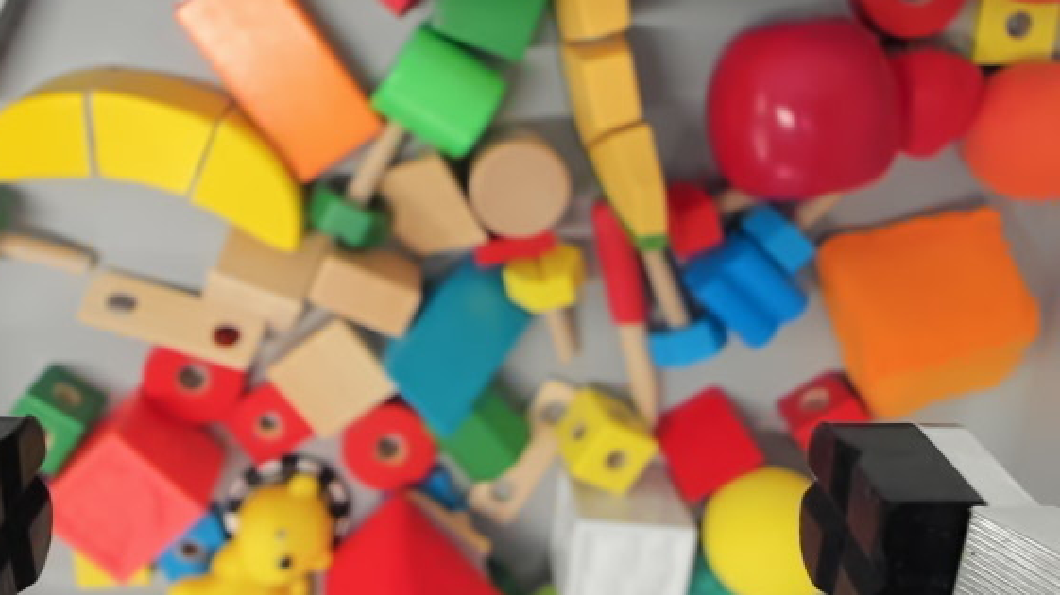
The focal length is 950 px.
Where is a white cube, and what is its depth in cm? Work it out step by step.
Location: (620, 550)
Edges: (550, 547), (696, 547)
Size in the image = 696 − 550 = 146 px
Actual size ≈ 7.1 cm
Distance = focal length × actual size ÷ size in the image = 950 × 7.1 ÷ 146 = 46.2 cm
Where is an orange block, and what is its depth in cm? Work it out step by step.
Location: (932, 305)
Edges: (838, 335), (1022, 278)
Size in the image = √((1022 − 838)² + (335 − 278)²) = 193 px
Actual size ≈ 8.7 cm
Distance = focal length × actual size ÷ size in the image = 950 × 8.7 ÷ 193 = 42.8 cm
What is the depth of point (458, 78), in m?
0.397
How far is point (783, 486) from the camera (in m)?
0.442
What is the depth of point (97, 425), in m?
0.462
